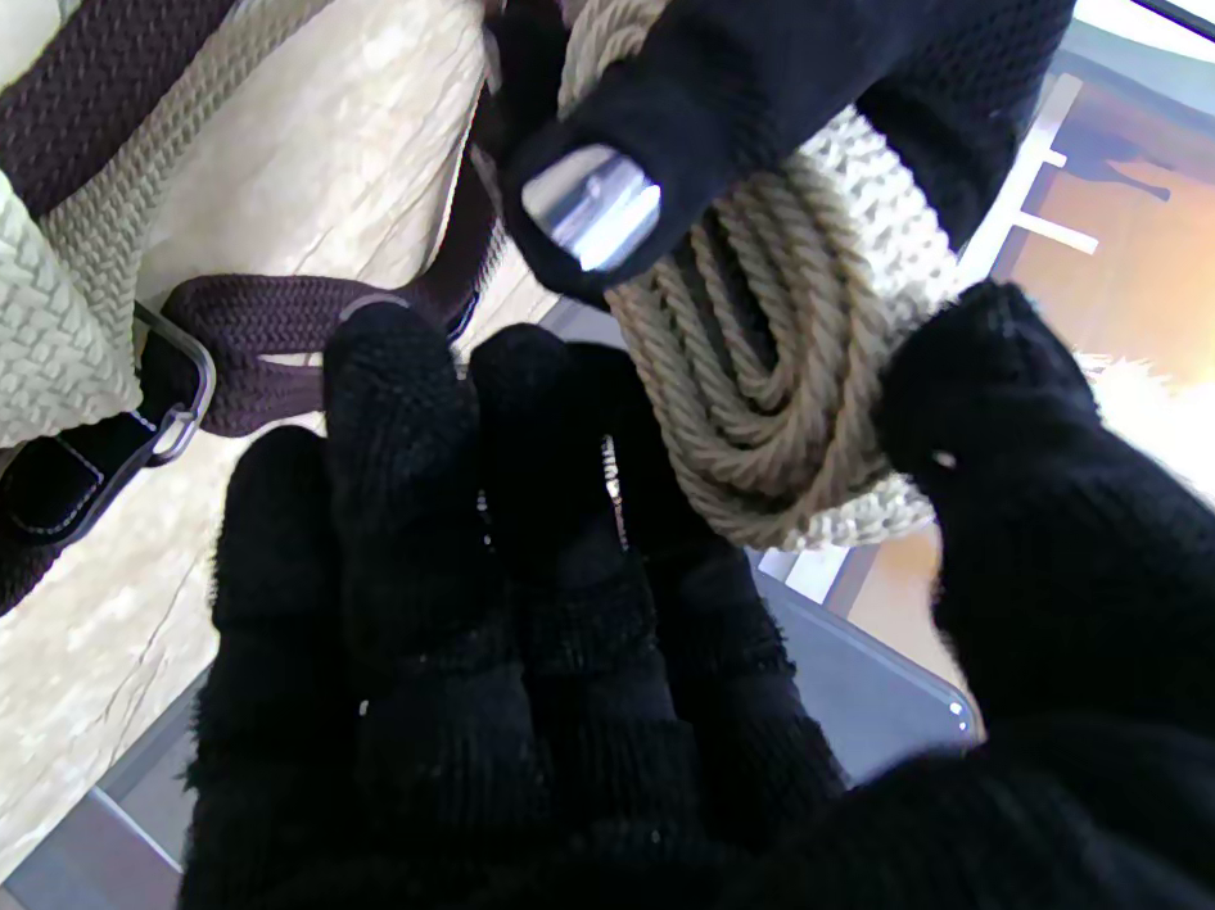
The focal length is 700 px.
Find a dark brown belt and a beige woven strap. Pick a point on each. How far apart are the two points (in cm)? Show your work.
Dark brown belt: at (129, 66), depth ≈ 15.9 cm
Beige woven strap: at (825, 226), depth ≈ 10.1 cm
Gap in the image plane ≈ 15.1 cm
Depth gap = 15.9 − 10.1 = 5.8 cm
Distance = √(gap in the image plane² + depth gap²) = √(15.1² + 5.8²) = 16.2 cm
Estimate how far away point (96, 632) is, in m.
0.30
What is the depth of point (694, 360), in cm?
11.6
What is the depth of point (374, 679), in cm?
8.1
